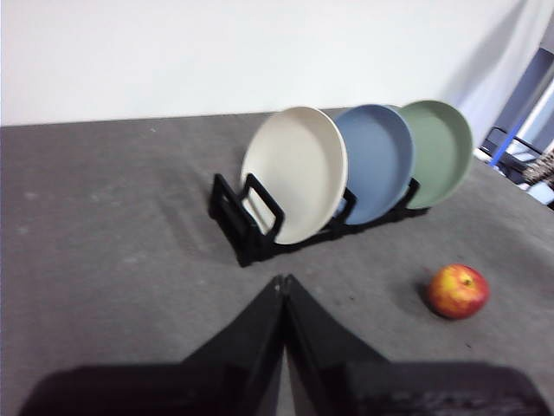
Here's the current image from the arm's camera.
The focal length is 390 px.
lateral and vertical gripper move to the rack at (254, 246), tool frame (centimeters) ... 4 left, 17 down
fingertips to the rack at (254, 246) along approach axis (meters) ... 0.38
